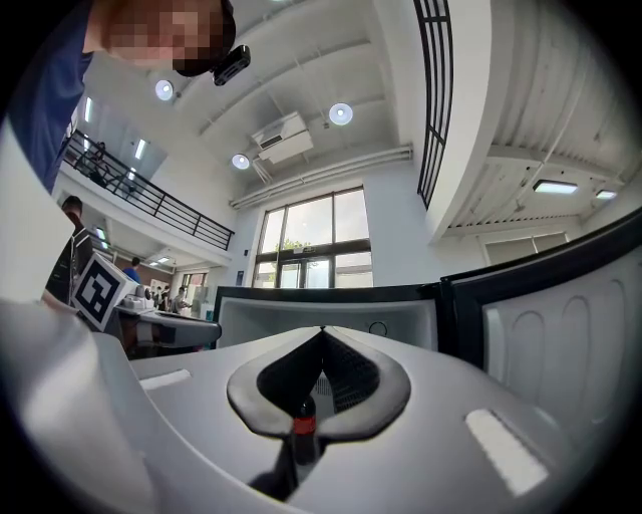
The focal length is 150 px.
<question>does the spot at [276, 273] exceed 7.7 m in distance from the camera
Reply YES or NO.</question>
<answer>NO</answer>
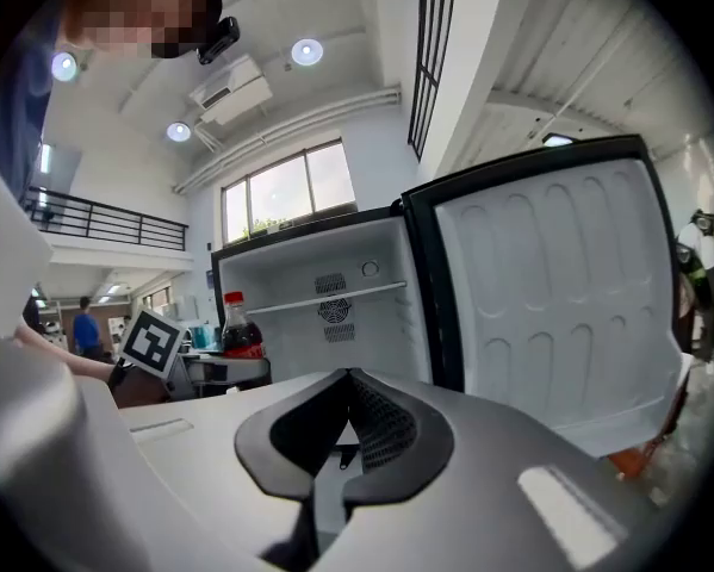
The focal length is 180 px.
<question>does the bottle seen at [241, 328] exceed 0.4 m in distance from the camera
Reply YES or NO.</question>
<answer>NO</answer>
